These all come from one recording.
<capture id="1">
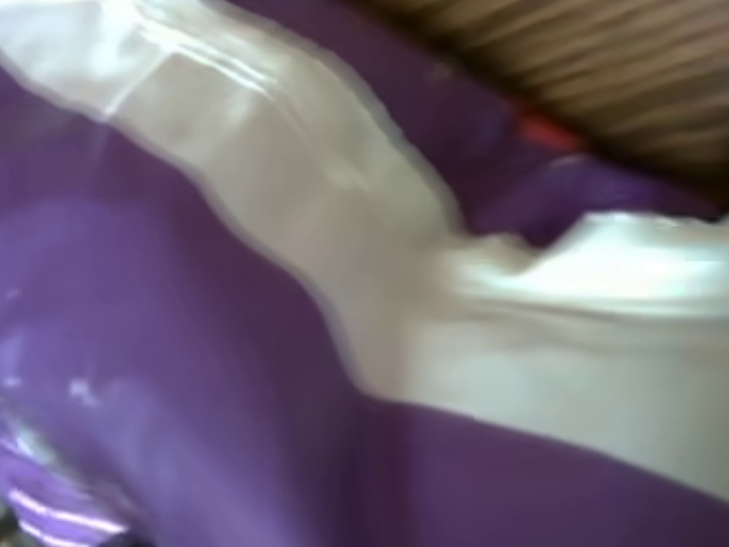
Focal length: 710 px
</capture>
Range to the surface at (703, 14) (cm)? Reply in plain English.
Depth: 6.9 cm.

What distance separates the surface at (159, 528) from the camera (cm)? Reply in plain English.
I'd say 8.0 cm.

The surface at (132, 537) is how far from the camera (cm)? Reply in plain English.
8.9 cm, roughly.

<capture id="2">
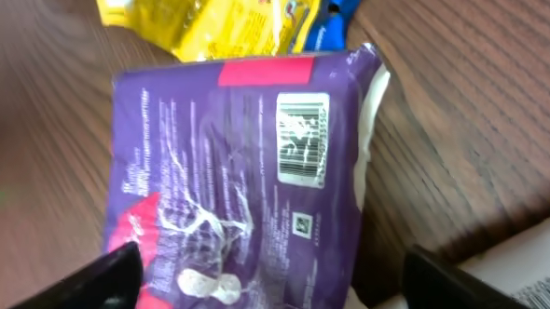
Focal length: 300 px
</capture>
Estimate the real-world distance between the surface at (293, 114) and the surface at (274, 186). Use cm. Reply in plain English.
Approximately 2.7 cm.

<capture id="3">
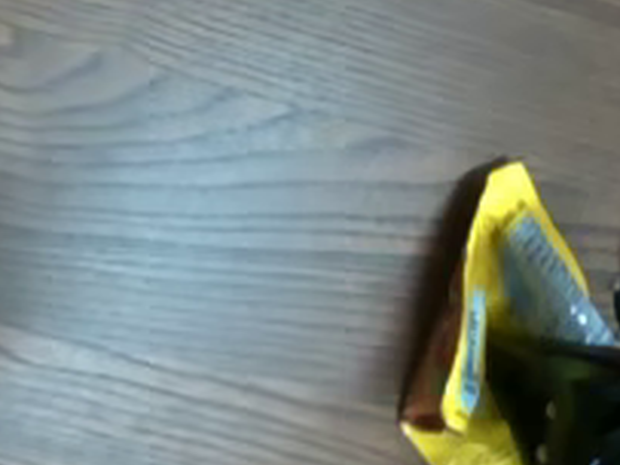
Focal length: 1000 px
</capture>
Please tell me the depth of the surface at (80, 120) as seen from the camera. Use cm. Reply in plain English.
It's 41.7 cm away.

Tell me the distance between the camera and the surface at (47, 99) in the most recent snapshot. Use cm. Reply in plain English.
Roughly 41.2 cm.

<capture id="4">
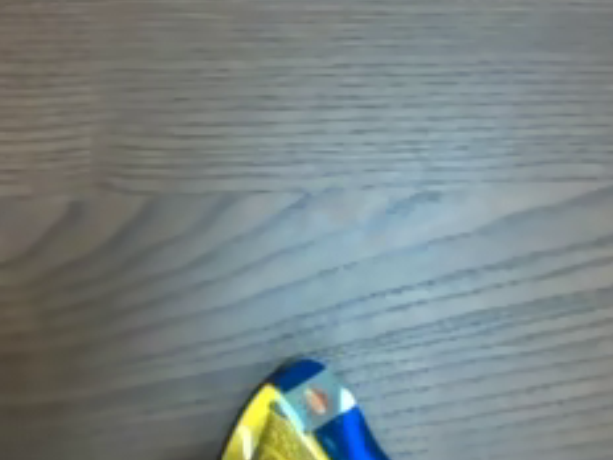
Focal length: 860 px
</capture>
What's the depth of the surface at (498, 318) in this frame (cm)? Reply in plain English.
About 35.9 cm from the camera.

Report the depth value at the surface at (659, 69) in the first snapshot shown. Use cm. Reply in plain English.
7.6 cm.

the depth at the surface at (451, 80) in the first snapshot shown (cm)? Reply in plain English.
It's roughly 9.8 cm from the lens.

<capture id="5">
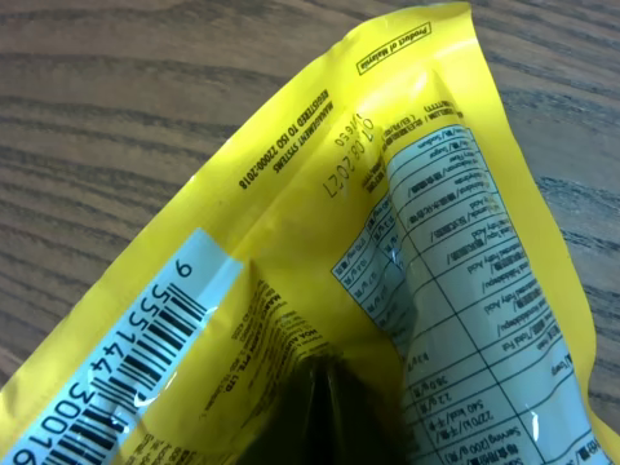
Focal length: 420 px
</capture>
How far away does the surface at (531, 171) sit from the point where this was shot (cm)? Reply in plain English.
That's 9.2 cm.

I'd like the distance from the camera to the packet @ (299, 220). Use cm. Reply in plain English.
I'd say 9.0 cm.

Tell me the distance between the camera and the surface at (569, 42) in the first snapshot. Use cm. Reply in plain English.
Looks like 8.3 cm.

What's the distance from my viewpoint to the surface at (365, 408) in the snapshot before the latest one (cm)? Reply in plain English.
Estimated at 34.8 cm.

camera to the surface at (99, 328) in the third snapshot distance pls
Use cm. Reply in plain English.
Depth: 42.1 cm.

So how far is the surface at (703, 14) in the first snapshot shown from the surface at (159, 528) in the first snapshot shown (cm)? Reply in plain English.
They're about 7.9 cm apart.

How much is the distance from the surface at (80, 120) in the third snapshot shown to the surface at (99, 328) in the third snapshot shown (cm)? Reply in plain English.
It's about 8.9 cm.

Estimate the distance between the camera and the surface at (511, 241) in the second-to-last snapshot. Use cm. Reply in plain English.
Approximately 36.3 cm.

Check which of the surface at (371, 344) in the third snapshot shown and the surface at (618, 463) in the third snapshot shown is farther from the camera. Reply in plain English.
The surface at (371, 344) in the third snapshot shown is more distant.

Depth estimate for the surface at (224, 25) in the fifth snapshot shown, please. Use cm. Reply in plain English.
It's 11.2 cm away.

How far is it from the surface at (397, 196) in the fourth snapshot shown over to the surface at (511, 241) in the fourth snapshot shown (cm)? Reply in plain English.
It's about 5.1 cm.

